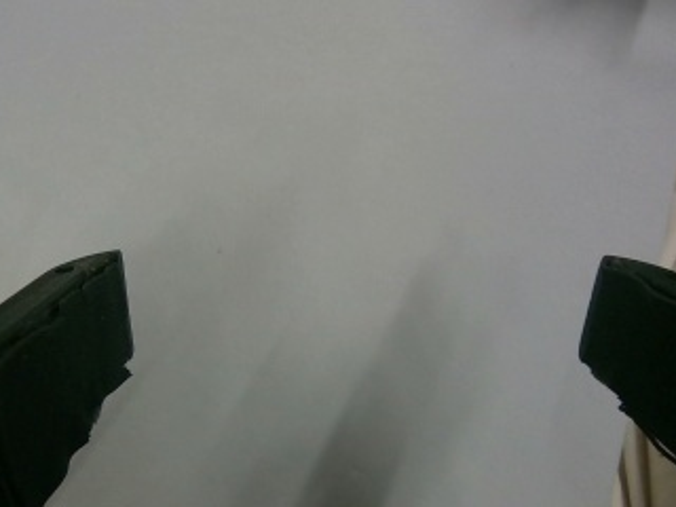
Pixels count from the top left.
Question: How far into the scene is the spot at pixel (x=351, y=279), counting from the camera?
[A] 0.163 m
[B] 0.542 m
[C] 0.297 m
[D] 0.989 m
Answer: [A] 0.163 m

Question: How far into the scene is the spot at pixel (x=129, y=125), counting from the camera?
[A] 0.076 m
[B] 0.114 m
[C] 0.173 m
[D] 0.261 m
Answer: [C] 0.173 m

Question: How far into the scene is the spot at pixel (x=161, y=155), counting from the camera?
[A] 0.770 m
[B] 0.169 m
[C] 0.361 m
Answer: [B] 0.169 m

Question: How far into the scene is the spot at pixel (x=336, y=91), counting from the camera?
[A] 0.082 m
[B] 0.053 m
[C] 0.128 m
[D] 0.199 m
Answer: [D] 0.199 m

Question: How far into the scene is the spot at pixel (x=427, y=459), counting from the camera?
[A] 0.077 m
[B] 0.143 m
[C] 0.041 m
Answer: [B] 0.143 m

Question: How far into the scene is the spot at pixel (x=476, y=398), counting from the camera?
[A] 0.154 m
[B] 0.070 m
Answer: [A] 0.154 m

